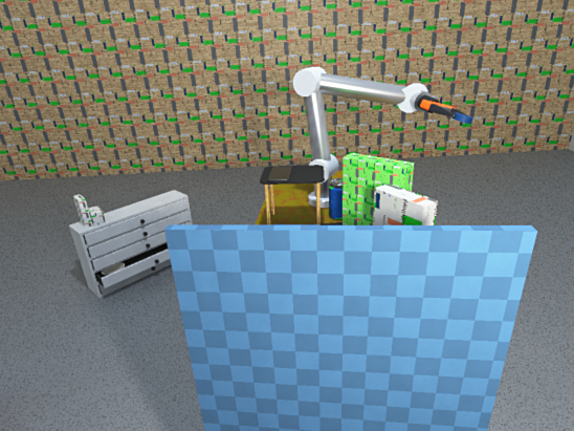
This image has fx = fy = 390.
Tell me the distance from the viewpoint to the phone at [280, 174]. Report lengths in m. Round it. 1.4 metres
What's nearer the camera in this picture, the surface at [381, 222] or the surface at [324, 74]? The surface at [381, 222]
Where along the depth axis is the surface at [501, 298], counting from the camera, in m? Round it. 0.7 metres
Looking at this photo, what's the depth of the surface at [323, 188], in m? Round it. 1.6 metres
At what distance from the camera does the surface at [371, 201] appear, in m? Round it. 1.3 metres
Could you figure out which of the surface at [472, 425] and the surface at [303, 74] is farther away? The surface at [303, 74]
